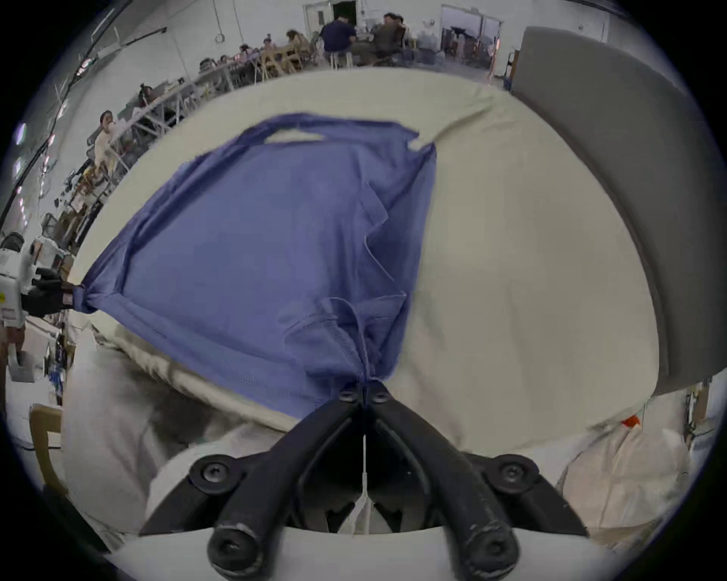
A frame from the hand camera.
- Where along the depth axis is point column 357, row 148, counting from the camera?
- 11.1 in
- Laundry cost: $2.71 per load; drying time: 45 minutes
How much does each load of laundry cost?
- $2.71 per load
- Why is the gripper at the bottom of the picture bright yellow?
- It isn't yellow; it's black.
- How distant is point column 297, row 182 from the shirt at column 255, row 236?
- 5.1 in
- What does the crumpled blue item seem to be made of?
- Soft woven fabric
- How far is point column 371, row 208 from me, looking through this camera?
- 8.9 in
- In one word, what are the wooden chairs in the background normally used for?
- Sitting
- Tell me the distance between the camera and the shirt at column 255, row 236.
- 8.1 in
